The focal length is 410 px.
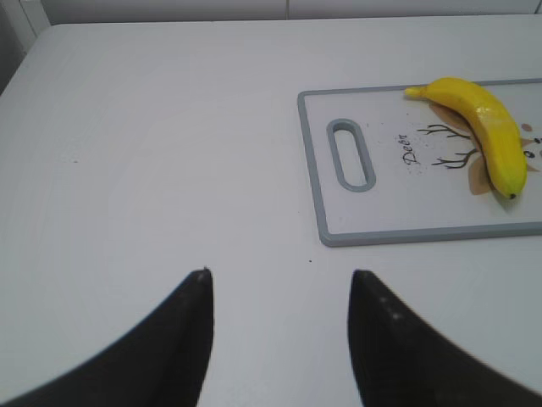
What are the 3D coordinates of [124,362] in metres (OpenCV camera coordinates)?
(-0.026, 0.030, 0.073)

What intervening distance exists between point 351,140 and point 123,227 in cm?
26.3

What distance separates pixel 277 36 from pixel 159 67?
180mm

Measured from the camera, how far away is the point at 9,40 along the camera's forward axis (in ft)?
2.124

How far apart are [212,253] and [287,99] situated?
0.778 ft

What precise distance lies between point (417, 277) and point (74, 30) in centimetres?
60.8

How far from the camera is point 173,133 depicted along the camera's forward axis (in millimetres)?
493

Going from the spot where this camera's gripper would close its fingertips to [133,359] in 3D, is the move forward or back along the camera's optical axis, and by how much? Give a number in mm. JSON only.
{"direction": "back", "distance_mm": 46}

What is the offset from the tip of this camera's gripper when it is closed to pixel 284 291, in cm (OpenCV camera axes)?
(0.8, 5.4, 24.2)

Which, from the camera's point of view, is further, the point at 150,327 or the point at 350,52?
the point at 350,52

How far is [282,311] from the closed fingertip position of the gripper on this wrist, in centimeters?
24.0

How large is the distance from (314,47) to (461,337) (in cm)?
43.1

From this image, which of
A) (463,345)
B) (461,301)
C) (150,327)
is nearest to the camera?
(150,327)

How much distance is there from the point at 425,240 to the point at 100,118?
39.9 cm

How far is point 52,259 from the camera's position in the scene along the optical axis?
1.266 feet

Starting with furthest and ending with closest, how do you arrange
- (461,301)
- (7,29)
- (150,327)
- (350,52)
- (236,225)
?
(7,29)
(350,52)
(236,225)
(461,301)
(150,327)

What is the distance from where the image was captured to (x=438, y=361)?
0.242 ft

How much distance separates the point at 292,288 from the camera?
363mm

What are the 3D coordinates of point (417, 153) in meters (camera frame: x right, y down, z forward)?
(0.159, -0.042, 0.459)

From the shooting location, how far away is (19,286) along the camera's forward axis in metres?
0.369

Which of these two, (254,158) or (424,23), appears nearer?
(254,158)

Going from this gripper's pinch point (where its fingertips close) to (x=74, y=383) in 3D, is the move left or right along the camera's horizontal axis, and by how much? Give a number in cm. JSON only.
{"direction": "left", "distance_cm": 3.3}

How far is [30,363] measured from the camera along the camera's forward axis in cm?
32.6

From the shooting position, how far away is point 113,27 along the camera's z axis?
2.135 ft

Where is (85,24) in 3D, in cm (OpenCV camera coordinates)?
(-29.6, -26.4, 66.3)

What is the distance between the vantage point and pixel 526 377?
31.5cm

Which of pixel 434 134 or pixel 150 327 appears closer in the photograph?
pixel 150 327
